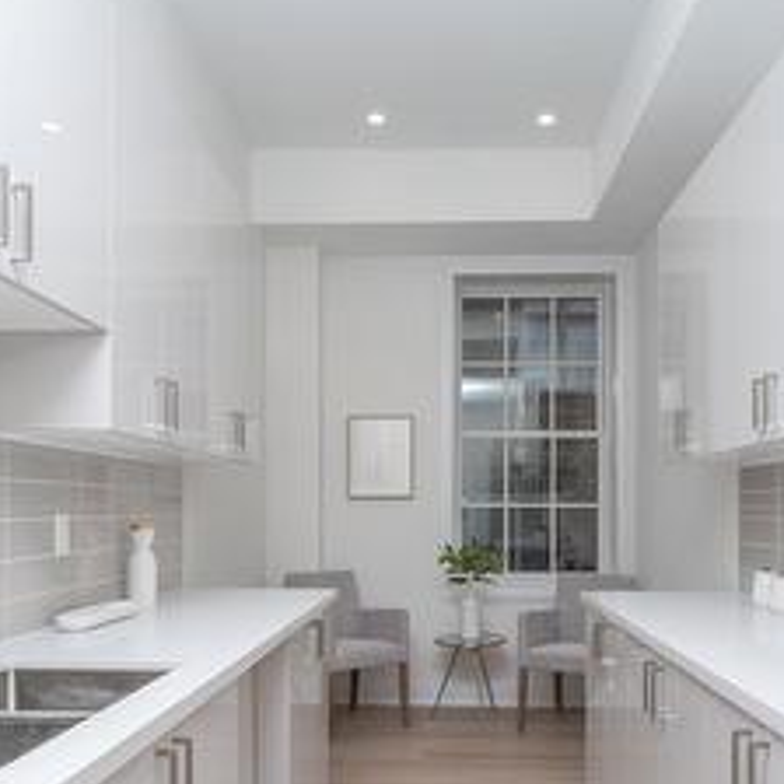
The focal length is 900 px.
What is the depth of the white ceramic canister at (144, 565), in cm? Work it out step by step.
Edges: (143, 522), (142, 609)
True size ≈ 26.3 cm
Size in the image = √((143 - 142)² + (609 - 522)²) = 87 px
Distance = focal length × true size / size in the image = 900 × 26.3 / 87 = 272.1 cm
